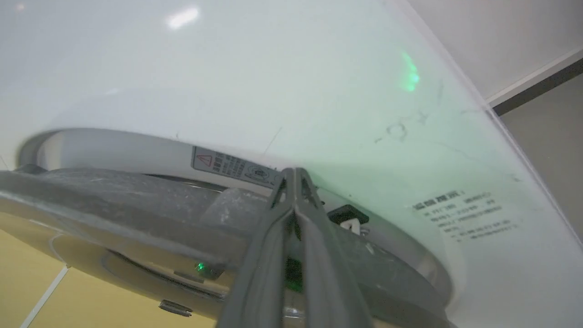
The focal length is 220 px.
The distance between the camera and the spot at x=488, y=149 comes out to 80 millimeters.
